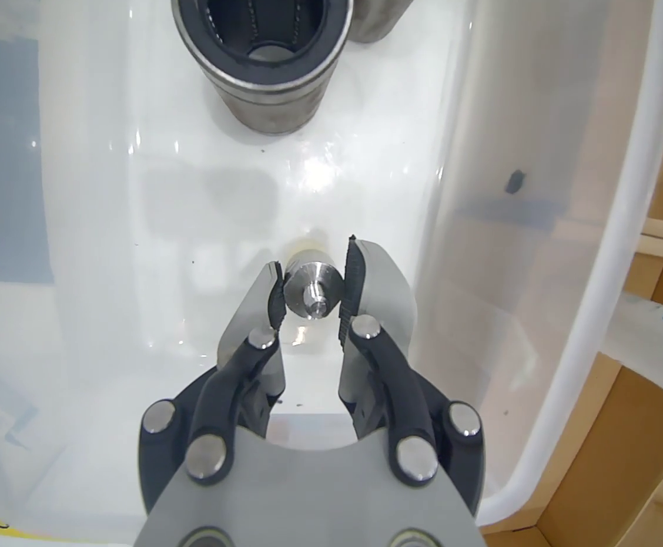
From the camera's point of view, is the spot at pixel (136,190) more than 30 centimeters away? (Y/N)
N
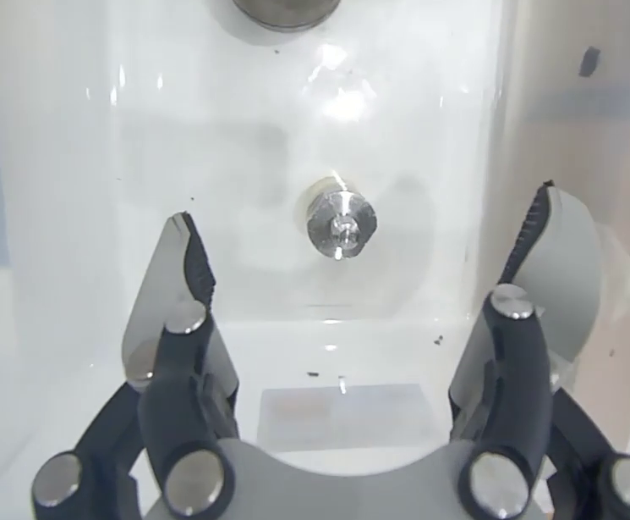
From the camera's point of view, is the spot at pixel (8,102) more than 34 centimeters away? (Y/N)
N
